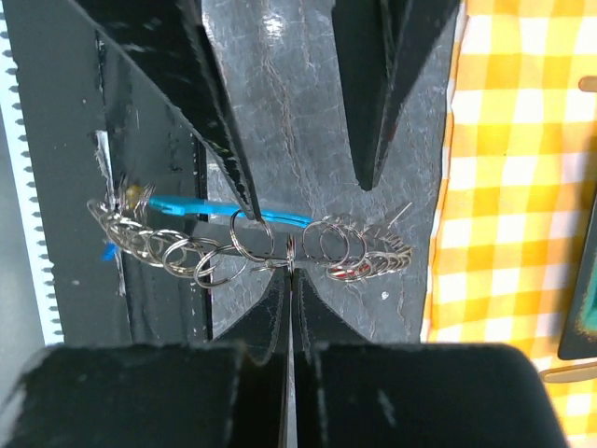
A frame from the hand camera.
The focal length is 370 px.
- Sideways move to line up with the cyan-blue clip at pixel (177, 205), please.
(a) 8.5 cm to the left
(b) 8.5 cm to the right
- (a)
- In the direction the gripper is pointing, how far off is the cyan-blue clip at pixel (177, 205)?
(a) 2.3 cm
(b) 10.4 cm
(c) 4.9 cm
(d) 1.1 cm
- (b)
